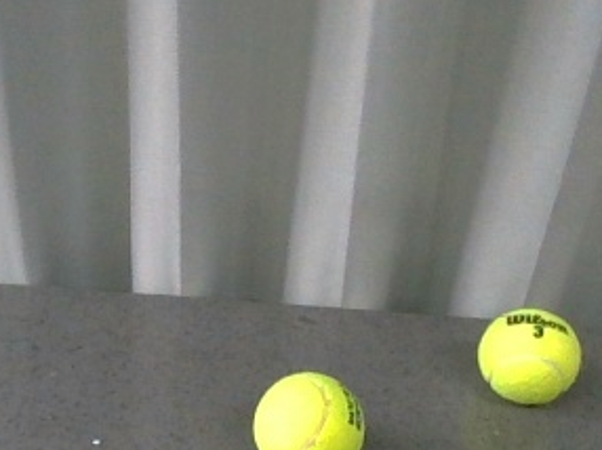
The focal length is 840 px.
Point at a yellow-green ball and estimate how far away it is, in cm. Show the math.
Pixel: (531, 345)
Opposite edges: (478, 356), (579, 356)
Apparent size = 579 - 478 = 101 px
Physical size ≈ 6.8 cm
Depth = focal length · physical size / apparent size = 840 · 6.8 / 101 = 56.6 cm
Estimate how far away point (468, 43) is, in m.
0.609
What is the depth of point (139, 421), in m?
0.568
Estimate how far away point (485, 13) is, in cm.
59.6
